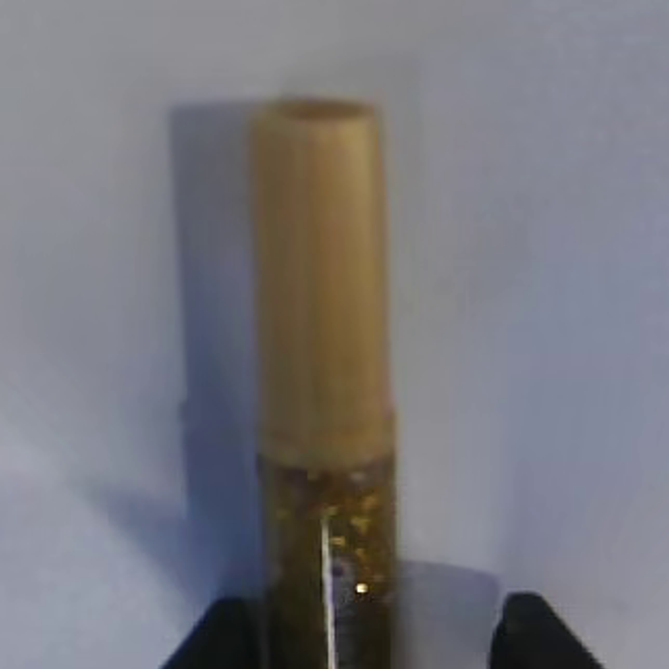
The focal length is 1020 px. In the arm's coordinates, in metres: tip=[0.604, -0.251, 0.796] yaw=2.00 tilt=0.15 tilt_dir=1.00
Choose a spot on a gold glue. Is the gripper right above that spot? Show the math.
Gold glue: at (320, 474)
Spot straight below the gripper: (369, 627)
Error right in the picture ≈ -0.005 m
Error up in the picture ≈ 0.027 m
Picture right, in the arm's axes = (cos(yaw), sin(yaw)) = (cos(2.00), sin(2.00)) = (-0.416, 0.909)
Picture up, in the arm's axes = (-sin(yaw), cos(yaw)) = (-0.909, -0.416)
Move = error right · picture right + error up · picture up = -0.005 · (-0.416, 0.909) + 0.027 · (-0.909, -0.416) = (-0.022, -0.016) m
Target = tip + move = (0.604, -0.251) + (-0.022, -0.016) = (0.582, -0.267) m
Distance to move = √((-0.022)² + (-0.016)²) = 0.027 m
Lined up (within 0.02 m)? 0.027 ≥ 0.02, so no
